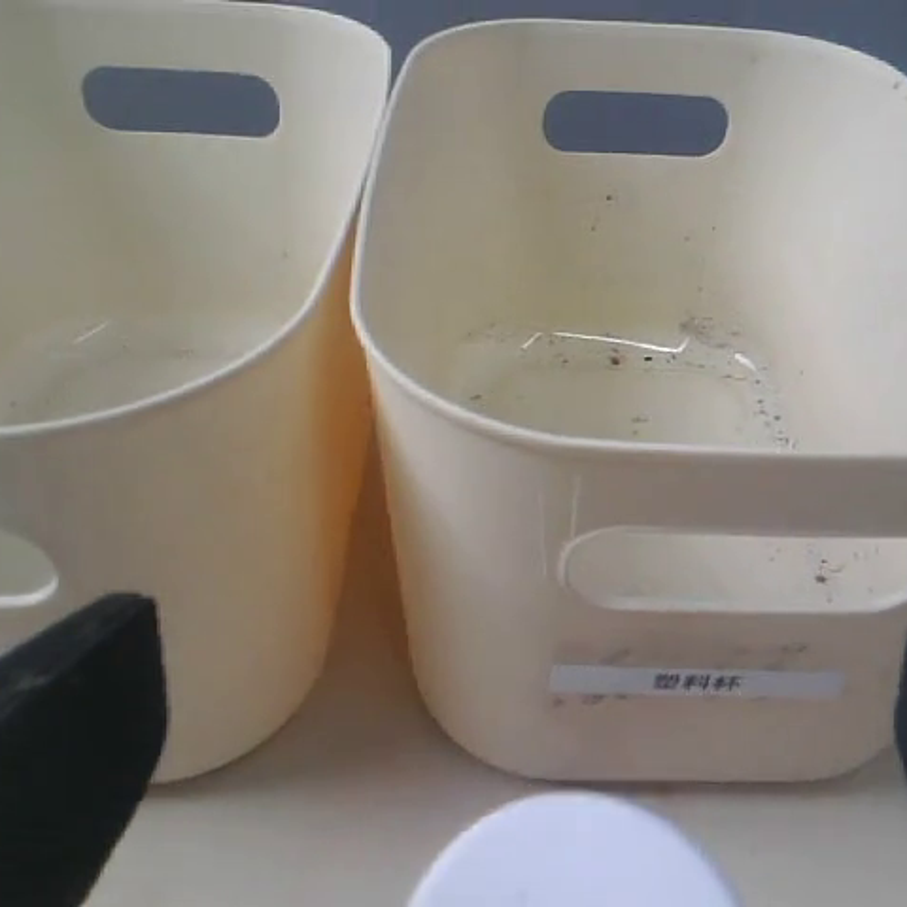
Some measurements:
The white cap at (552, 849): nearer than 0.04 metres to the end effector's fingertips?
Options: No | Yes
Yes
